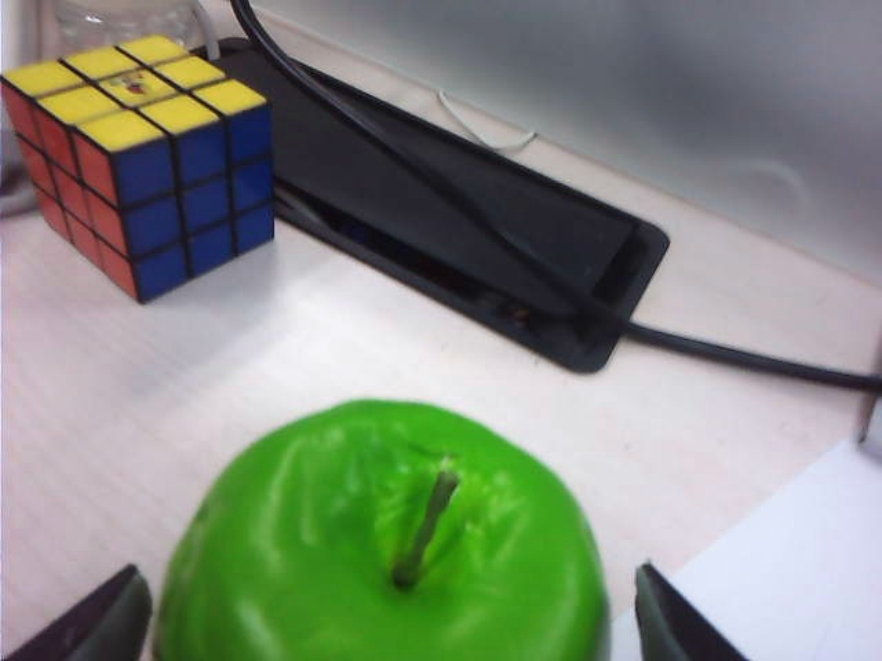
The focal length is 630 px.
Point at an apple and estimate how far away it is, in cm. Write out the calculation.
Location: (386, 544)
Opposite edges: (186, 530), (590, 530)
Span in pixels = 590 − 186 = 404 px
Real span ≈ 6.8 cm
Depth = focal length × real span ÷ span in pixels = 630 × 6.8 ÷ 404 = 10.6 cm
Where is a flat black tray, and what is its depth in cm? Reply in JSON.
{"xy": [470, 241], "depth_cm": 25.3}
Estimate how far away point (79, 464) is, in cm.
16.7
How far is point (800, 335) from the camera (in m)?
0.259
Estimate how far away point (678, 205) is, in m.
0.316
